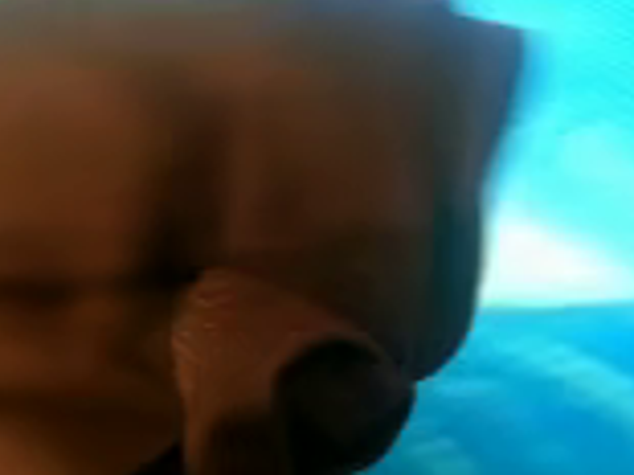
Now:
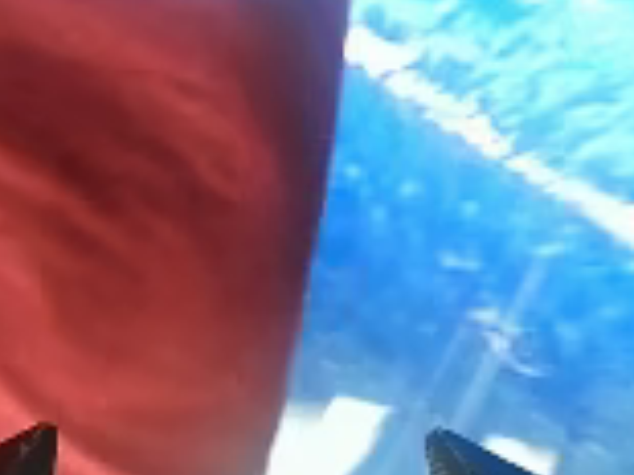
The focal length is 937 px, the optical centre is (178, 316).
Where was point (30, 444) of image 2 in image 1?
on the gripper
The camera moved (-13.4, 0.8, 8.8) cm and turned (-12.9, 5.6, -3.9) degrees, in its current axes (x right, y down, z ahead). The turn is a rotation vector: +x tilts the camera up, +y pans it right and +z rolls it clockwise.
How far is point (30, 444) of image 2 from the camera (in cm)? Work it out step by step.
Same point in image 1: it moves with the camera, so can't triangulate
Estimated depth ≈ 15.6 cm
